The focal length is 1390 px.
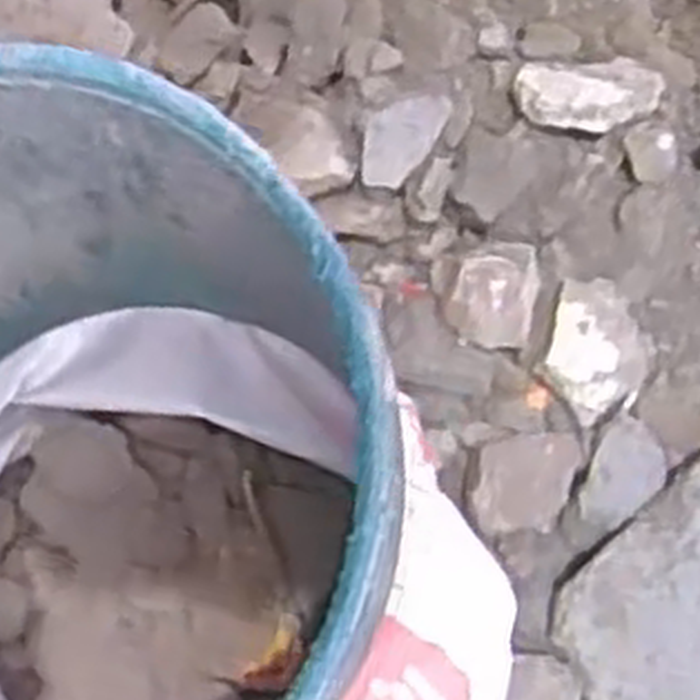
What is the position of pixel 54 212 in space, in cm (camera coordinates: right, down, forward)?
(-13.8, -6.4, 63.8)

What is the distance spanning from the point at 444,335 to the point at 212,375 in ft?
0.840

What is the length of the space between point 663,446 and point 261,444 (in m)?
0.312

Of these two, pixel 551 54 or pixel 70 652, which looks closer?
pixel 70 652

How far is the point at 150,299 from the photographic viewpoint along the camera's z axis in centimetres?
76.2

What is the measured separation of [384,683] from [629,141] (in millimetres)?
444

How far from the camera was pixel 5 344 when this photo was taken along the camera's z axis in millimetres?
742

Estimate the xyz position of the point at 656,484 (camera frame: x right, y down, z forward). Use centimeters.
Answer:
(19.7, 8.7, 91.4)

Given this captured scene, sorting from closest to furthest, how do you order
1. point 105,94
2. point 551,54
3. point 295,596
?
point 105,94 < point 295,596 < point 551,54

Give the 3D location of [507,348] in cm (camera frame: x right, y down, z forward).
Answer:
(10.6, -0.1, 95.8)

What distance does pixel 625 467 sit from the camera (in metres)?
0.918

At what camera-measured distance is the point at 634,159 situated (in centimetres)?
97.3

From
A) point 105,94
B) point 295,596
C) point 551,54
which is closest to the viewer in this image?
point 105,94

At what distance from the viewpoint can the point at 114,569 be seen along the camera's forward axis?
74.6cm

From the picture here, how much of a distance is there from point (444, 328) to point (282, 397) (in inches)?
9.58

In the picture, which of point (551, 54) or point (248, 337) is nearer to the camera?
point (248, 337)

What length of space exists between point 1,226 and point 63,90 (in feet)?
0.484

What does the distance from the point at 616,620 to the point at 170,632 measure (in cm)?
30.6

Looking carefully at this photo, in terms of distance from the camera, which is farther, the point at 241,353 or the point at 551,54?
the point at 551,54

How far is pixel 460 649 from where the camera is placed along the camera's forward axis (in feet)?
2.395

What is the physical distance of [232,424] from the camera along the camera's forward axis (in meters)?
0.733

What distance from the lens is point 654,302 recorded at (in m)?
0.957

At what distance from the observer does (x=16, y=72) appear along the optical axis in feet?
1.674
